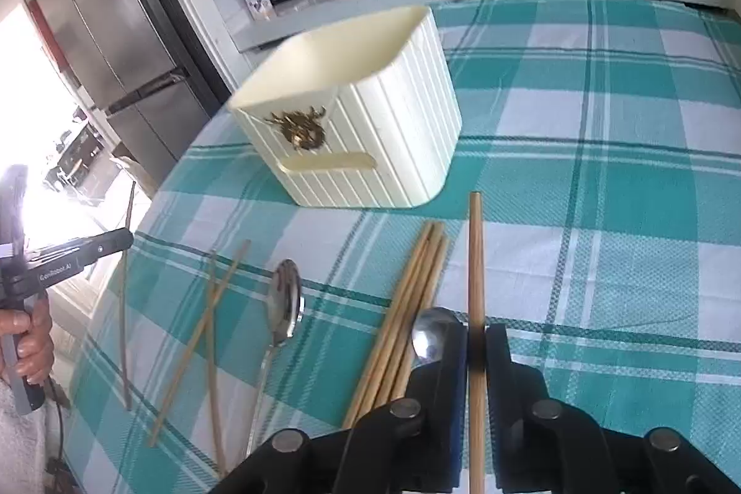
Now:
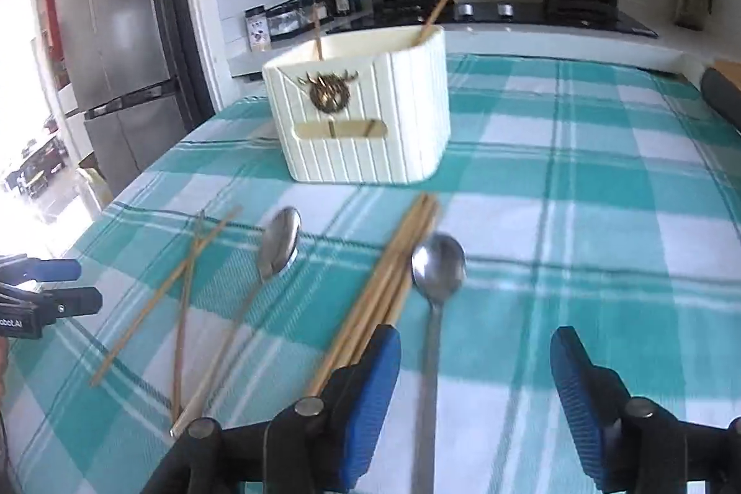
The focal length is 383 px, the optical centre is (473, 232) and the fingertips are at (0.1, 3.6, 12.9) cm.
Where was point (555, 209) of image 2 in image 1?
[578, 243]
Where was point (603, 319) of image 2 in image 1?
[614, 399]
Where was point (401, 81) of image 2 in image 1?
[376, 109]
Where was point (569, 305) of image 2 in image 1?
[579, 383]
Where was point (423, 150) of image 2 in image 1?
[421, 170]
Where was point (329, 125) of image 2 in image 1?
[313, 158]
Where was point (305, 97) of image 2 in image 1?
[279, 135]
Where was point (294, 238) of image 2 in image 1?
[296, 300]
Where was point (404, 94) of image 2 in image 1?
[383, 121]
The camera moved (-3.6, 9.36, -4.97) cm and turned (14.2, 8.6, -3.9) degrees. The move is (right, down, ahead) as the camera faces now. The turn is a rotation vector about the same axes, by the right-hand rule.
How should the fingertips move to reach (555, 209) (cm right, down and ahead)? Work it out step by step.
In image 1: (578, 243)
Lens distortion: small
Without the rotation = (578, 243) rotated by (-14.2, -8.6, 3.9) degrees = (517, 344)
Shift in y = 344 − 209 = 135 px
Pixels from centre = 344 − 232 = 112 px
Depth = (focal length × move down − pixels from centre × move ahead) / shift = (383 × 9.36 − 112 × (-4.97)) / 135 = (3584.88 − (-556.64)) / 135 = 4141.52 / 135 = 30.7 cm
Right of the camera = (x − centre x) × depth / focal length = (555 − 473) × 30.7 / 383 = 6.6 cm
Down from the camera = (y − centre y) × depth / focal length = (209 − 232) × 30.7 / 383 = -1.8 cm
From the fingertips = (right, down, depth) − fingertips = (6.6, -1.8, 30.7) − (0.1, 3.6, 12.9) = (6.5, -5.4, 17.8) cm
Would the fingertips close on that exact spot? no
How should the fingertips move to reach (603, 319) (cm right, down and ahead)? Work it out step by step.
In image 1: (614, 399)
Lens distortion: too large to triangulate
Depth by eye ≈ 22.1 cm
Right of the camera ≈ 8.0 cm
Down from the camera ≈ 5.4 cm
From the fingertips = (right, down, depth) − fingertips = (8.0, 5.4, 22.1) − (0.1, 3.6, 12.9) = (7.9, 1.8, 9.2) cm
Would the fingertips close on that exact spot? no
